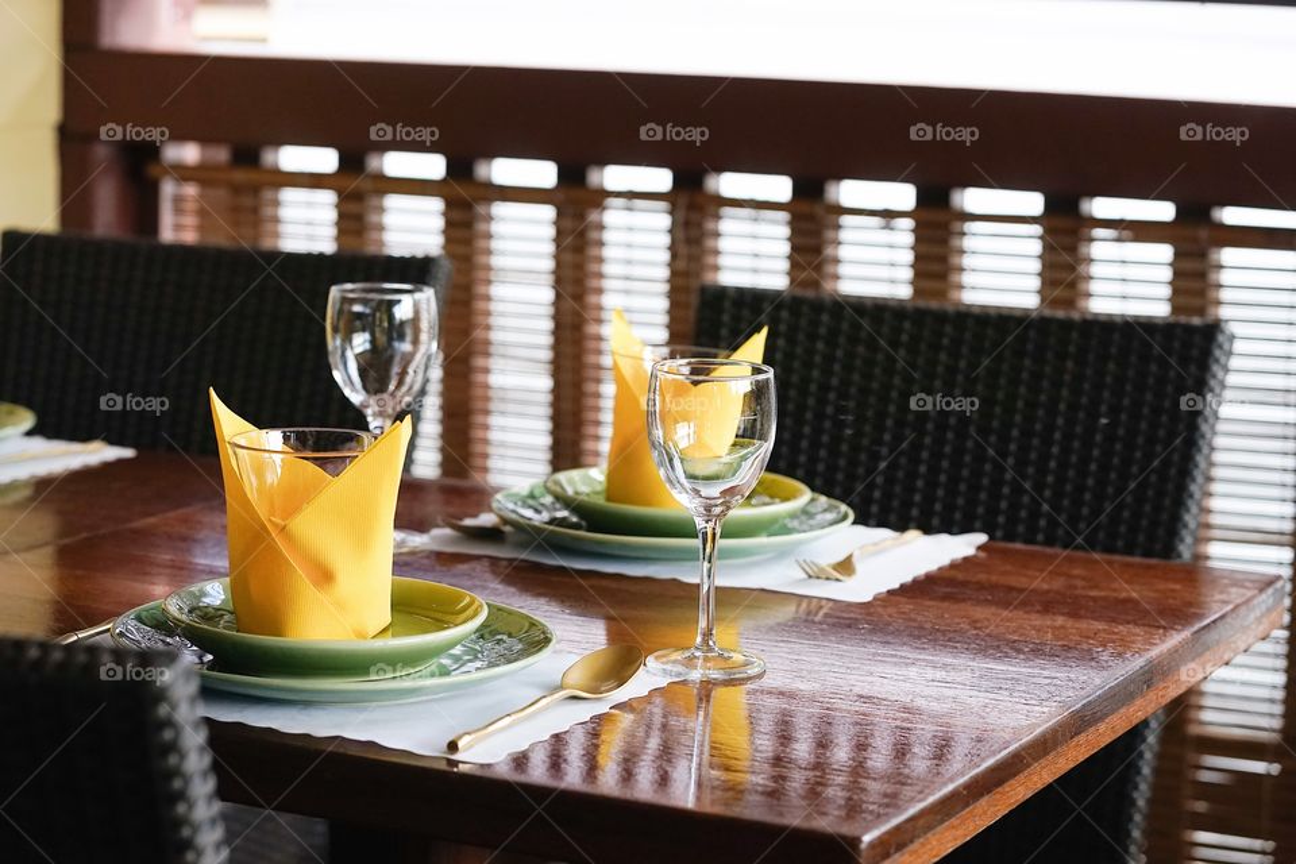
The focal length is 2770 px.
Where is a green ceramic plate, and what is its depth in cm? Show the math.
Position in the image: (439, 678)
Opposite edges: (115, 641), (540, 658)
Size in the image = √((540 − 115)² + (658 − 641)²) = 425 px
Real size ≈ 24.5 cm
Distance = focal length × real size ÷ size in the image = 2770 × 24.5 ÷ 425 = 159.7 cm
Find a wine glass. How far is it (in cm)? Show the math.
Position in the image: (710, 479)
Opposite edges: (705, 679), (710, 358)
Size in the image = √((710 − 705)² + (679 − 358)²) = 321 px
Real size ≈ 18.7 cm
Distance = focal length × real size ÷ size in the image = 2770 × 18.7 ÷ 321 = 161.4 cm
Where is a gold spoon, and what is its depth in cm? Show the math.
Position in the image: (575, 683)
Opposite edges: (447, 749), (643, 652)
Size in the image = √((643 − 447)² + (749 − 652)²) = 219 px
Real size ≈ 12.6 cm
Distance = focal length × real size ÷ size in the image = 2770 × 12.6 ÷ 219 = 159.4 cm
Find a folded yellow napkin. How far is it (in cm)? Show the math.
Position in the image: (311, 540)
Opposite edges: (303, 459), (321, 637)
Size in the image = √((321 − 303)² + (637 − 459)²) = 179 px
Real size ≈ 10.3 cm
Distance = focal length × real size ÷ size in the image = 2770 × 10.3 ÷ 179 = 159.4 cm
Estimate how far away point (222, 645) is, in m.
1.565
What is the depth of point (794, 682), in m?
1.617
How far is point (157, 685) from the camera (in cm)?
116.7
